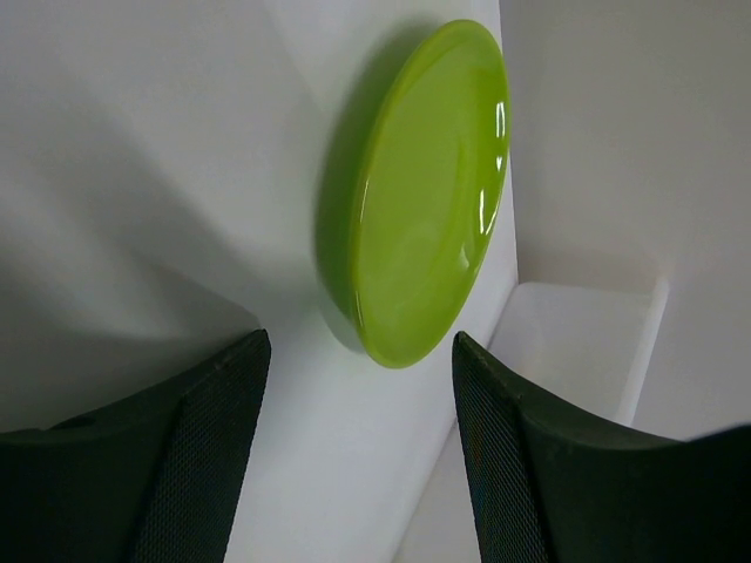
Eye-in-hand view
I need to line up with the lime green plate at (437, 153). How far sideways? Measure in cm. Roughly is fine.
right: 3 cm
would 4 cm of forward travel leave the gripper short of the lime green plate
(Y/N)
Y
